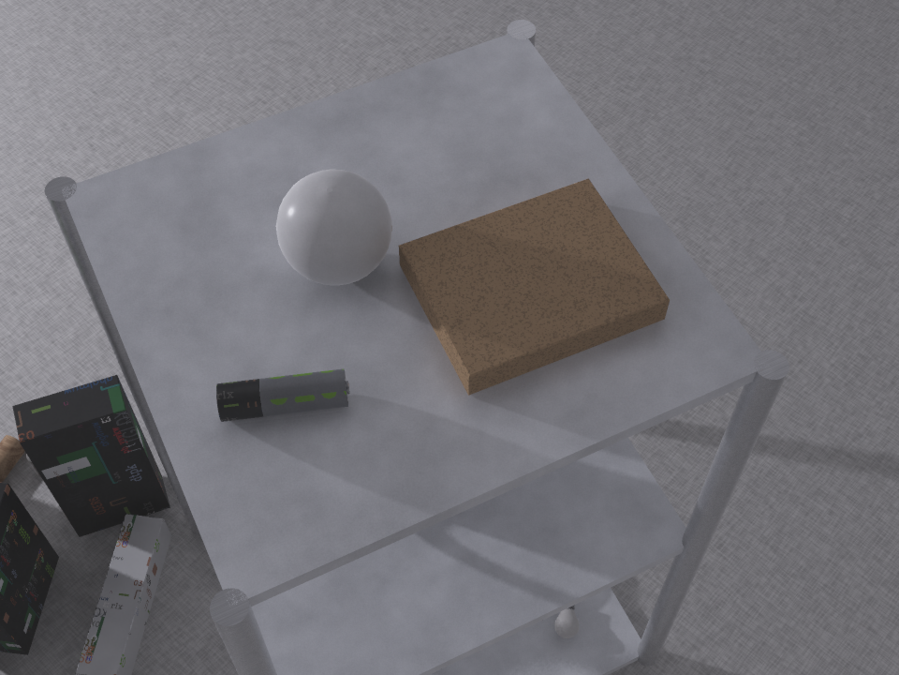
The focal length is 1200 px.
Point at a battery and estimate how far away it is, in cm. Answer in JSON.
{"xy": [282, 395], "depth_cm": 64.8}
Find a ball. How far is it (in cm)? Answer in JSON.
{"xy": [333, 227], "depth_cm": 66.0}
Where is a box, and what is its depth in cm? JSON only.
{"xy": [92, 455], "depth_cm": 106.2}
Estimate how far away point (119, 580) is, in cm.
110.4
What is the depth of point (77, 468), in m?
1.071
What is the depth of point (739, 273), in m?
1.347
